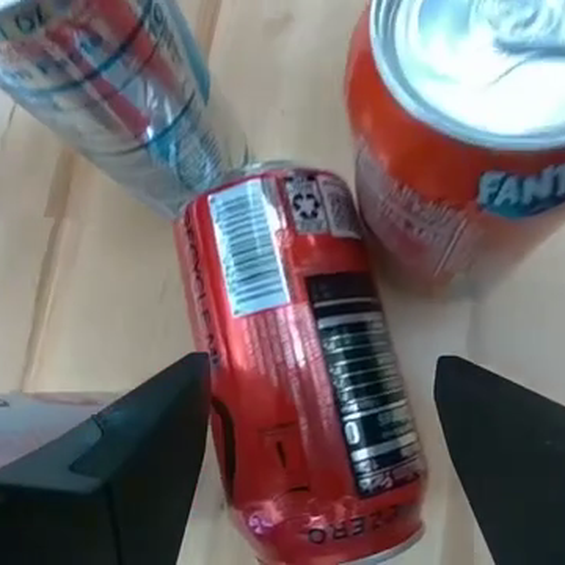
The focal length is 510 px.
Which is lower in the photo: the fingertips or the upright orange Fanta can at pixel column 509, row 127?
the fingertips

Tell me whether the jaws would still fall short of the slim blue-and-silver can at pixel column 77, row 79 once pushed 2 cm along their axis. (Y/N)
Y

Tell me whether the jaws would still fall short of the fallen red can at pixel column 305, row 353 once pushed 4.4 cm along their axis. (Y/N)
N

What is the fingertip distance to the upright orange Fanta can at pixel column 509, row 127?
about 60 mm

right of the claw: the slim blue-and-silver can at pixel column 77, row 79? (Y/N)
N

